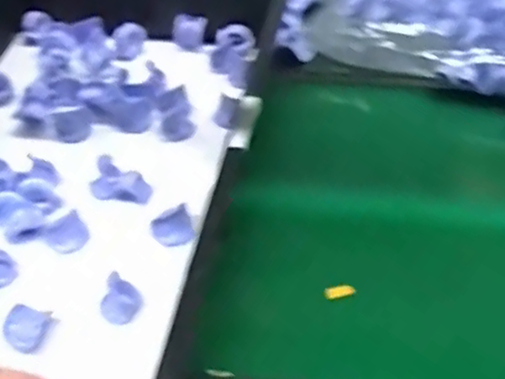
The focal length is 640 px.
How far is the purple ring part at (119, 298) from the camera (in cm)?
50.7
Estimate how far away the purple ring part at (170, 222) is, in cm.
56.0
